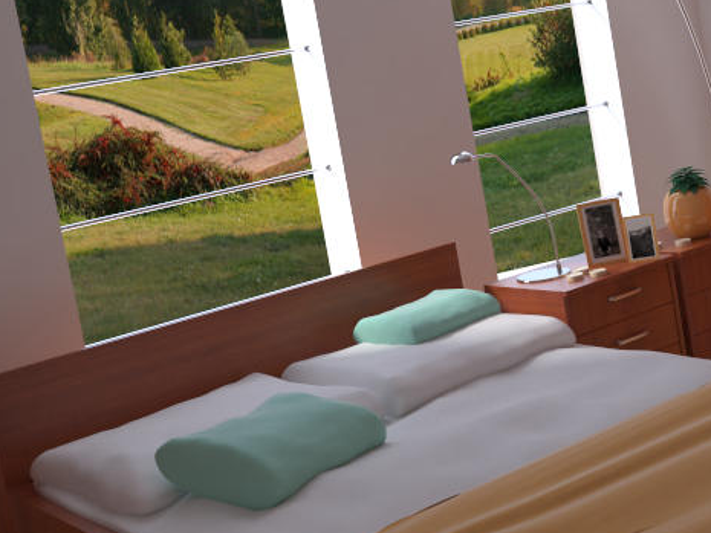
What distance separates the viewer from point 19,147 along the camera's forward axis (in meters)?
3.65

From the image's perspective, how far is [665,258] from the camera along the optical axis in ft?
12.9

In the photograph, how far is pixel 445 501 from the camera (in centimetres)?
256

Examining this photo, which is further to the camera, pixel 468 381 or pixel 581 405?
pixel 468 381

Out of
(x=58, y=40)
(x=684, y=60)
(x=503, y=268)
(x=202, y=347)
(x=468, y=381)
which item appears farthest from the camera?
(x=503, y=268)

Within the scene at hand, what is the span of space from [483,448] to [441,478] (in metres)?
0.18

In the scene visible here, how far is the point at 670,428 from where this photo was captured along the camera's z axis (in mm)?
2699

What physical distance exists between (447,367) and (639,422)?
0.75 metres

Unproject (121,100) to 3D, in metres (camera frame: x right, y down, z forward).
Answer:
(-1.01, -0.73, 5.99)

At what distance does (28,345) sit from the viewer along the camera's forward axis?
3.69 meters

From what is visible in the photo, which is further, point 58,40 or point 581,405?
point 58,40

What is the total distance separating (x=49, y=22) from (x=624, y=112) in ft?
8.26

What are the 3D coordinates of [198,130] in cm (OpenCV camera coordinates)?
(-70, -61, 616)

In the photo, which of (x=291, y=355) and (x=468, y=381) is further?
(x=291, y=355)

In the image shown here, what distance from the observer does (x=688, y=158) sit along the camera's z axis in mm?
4972

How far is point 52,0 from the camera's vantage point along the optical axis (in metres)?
5.82

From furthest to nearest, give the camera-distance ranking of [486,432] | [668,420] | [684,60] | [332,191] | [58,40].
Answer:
[58,40]
[684,60]
[332,191]
[486,432]
[668,420]

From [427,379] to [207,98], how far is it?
3.11 metres

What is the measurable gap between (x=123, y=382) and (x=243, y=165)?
110 inches

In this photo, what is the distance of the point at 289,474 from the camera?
9.23ft

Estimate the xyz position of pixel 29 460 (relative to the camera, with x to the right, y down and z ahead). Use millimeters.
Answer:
(-782, 466, 3448)

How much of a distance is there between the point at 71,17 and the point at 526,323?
305 centimetres

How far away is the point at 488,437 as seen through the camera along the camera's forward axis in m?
2.95
